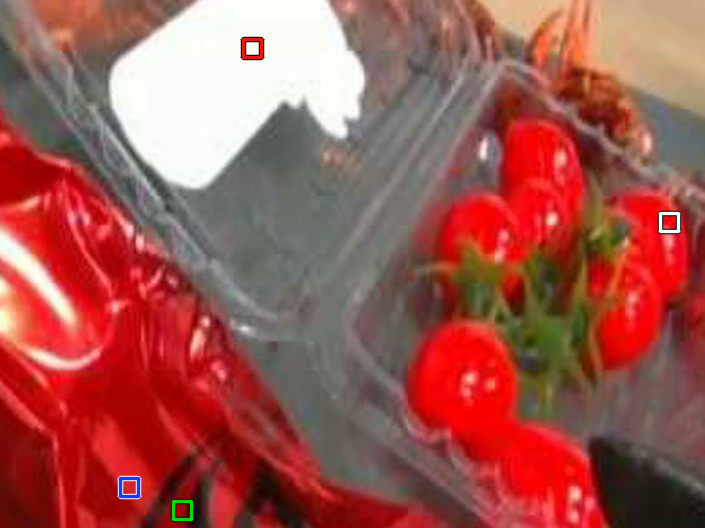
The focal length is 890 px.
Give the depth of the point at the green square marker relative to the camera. Approximately 13.6 centimetres.
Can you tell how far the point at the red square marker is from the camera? Approximately 28.5 centimetres.
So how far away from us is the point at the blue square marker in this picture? Approximately 13.6 centimetres.
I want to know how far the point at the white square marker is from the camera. Approximately 35.8 centimetres.
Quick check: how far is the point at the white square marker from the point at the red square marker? Approximately 16.5 centimetres.
